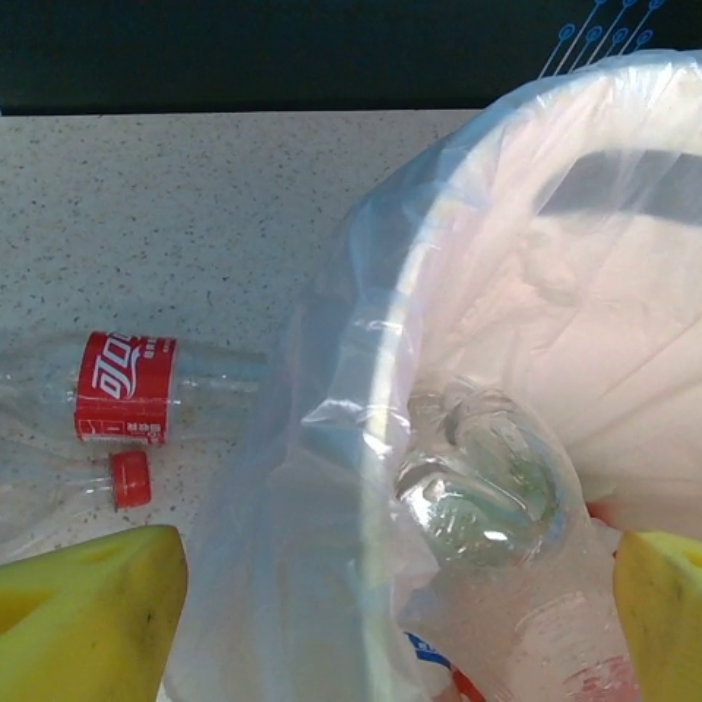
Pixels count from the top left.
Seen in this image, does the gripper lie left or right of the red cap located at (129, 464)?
right

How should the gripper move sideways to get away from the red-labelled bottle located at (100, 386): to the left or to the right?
right

